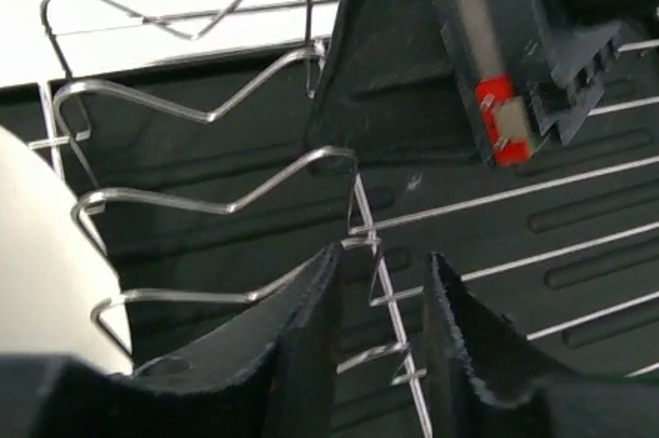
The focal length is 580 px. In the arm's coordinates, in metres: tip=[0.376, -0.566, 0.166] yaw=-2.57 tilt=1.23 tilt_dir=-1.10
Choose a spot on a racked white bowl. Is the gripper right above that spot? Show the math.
Racked white bowl: pixel (2, 236)
Where the gripper would land: (325, 315)
Offset right in the picture ≈ -0.120 m
Offset up in the picture ≈ 0.019 m
Picture right, in the arm's axes = (cos(yaw), sin(yaw)) = (cos(-2.57), sin(-2.57)) = (-0.841, -0.541)
Picture up, in the arm's axes = (-sin(yaw), cos(yaw)) = (0.541, -0.841)
Move = offset right × picture right + offset up × picture up = -0.120 × (-0.841, -0.541) + 0.019 × (0.541, -0.841) = (0.111, 0.049) m
Target = tip + move = (0.376, -0.566) + (0.111, 0.049) = (0.487, -0.517) m
Distance to move = √(0.111² + 0.049²) = 0.121 m
Lined up (within 0.02 m)? 0.121 ≥ 0.02, so no
